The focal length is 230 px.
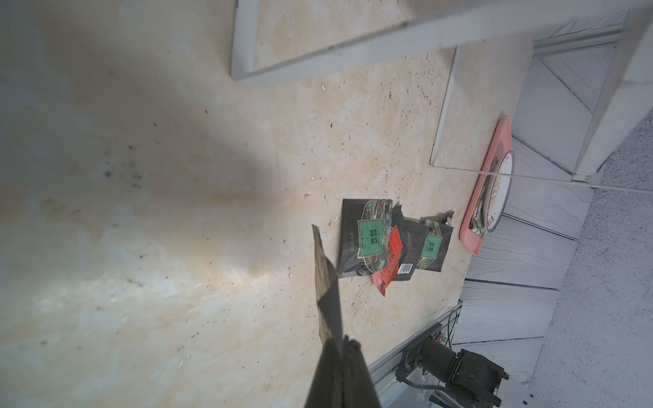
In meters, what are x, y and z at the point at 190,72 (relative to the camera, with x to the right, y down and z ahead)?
(-0.073, -0.068, 0.115)

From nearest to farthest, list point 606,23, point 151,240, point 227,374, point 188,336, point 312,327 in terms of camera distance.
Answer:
1. point 151,240
2. point 188,336
3. point 227,374
4. point 312,327
5. point 606,23

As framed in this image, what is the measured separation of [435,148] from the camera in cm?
33.0

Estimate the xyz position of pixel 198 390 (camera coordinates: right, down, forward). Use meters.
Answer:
(-0.095, 0.114, 0.159)

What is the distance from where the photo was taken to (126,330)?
12.1cm

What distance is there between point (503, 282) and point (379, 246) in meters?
0.619

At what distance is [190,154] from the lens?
0.124m

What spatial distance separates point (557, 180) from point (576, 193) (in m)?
0.050

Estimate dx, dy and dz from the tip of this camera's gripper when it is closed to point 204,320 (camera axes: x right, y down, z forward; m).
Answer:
(-0.086, 0.014, 0.055)

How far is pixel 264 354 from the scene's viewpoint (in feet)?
0.637

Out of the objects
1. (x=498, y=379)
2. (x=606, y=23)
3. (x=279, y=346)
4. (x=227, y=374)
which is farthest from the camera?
(x=606, y=23)

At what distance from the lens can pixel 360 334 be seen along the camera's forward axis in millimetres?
307

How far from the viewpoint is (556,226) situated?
0.604 meters

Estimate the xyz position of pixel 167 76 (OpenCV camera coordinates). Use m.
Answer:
(-0.080, -0.063, 0.110)

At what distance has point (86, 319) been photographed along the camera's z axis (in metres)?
0.110

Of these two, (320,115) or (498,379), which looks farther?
(498,379)

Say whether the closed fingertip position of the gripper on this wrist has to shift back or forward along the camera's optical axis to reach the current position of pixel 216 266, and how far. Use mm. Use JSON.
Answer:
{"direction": "forward", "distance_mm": 52}

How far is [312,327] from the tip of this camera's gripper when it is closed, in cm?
14.9

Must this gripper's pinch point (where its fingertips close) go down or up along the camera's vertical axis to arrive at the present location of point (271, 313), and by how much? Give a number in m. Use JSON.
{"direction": "down", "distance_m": 0.026}

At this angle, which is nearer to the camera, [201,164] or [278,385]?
[201,164]

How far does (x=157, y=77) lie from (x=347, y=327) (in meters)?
0.273

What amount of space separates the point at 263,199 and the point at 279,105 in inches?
2.38

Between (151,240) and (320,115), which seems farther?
(320,115)

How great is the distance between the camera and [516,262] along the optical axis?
0.654 meters

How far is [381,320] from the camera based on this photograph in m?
0.342

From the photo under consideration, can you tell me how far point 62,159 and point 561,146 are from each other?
0.893 meters

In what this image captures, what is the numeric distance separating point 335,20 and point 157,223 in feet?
0.567
